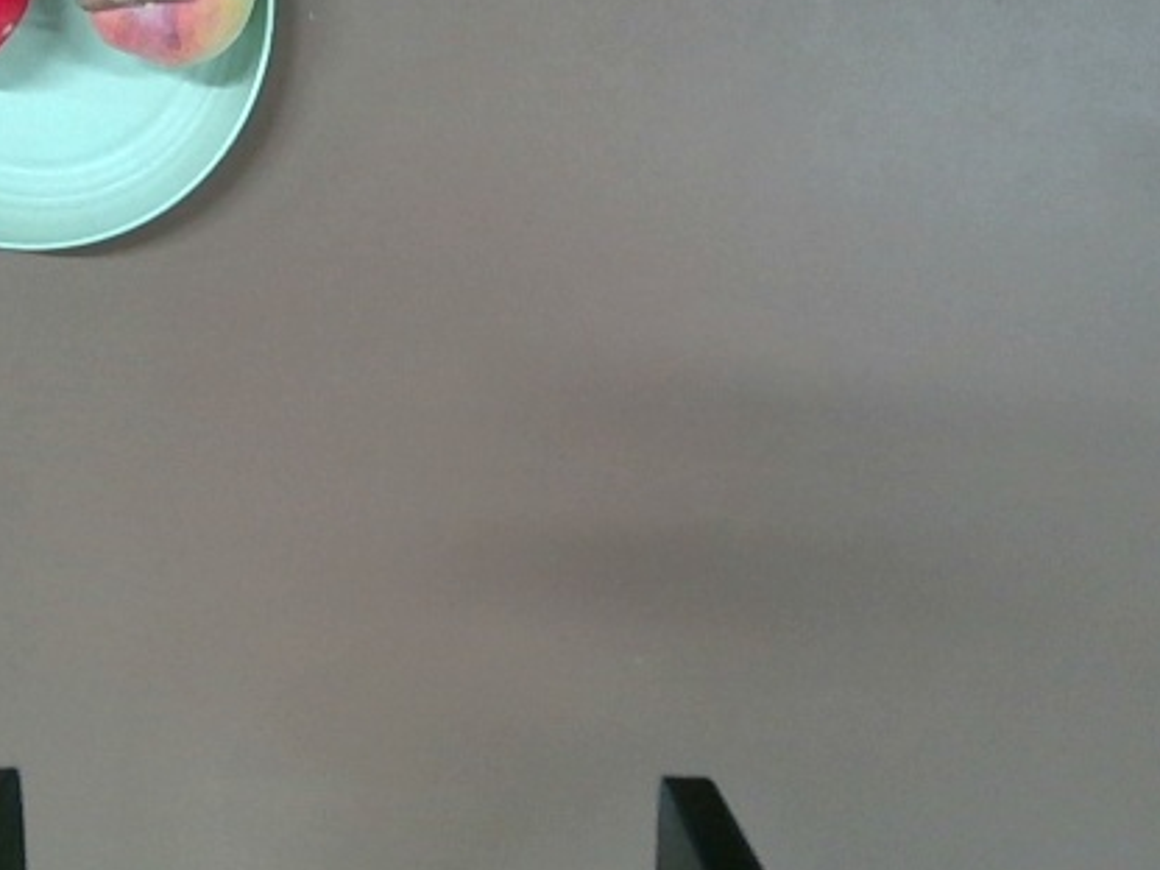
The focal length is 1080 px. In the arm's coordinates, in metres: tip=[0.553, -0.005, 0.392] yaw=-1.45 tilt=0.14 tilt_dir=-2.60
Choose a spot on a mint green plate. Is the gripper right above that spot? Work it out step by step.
Mint green plate: pixel (59, 143)
Spot straight below the gripper: (347, 346)
Gap right in the image: about -0.129 m
Gap up in the image: about 0.098 m
Image right, in the arm's axes = (cos(yaw), sin(yaw)) = (cos(-1.45), sin(-1.45)) = (0.121, -0.993)
Image up, in the arm's axes = (-sin(yaw), cos(yaw)) = (0.993, 0.121)
Move = gap right * image right + gap up * image up = -0.129 * (0.121, -0.993) + 0.098 * (0.993, 0.121) = (0.082, 0.140) m
Target = tip + move = (0.553, -0.005) + (0.082, 0.140) = (0.635, 0.135) m
Distance to move = sqrt(0.082^2 + 0.140^2) = 0.162 m
Lined up (within 0.02 m)? 0.162 >= 0.02, so no
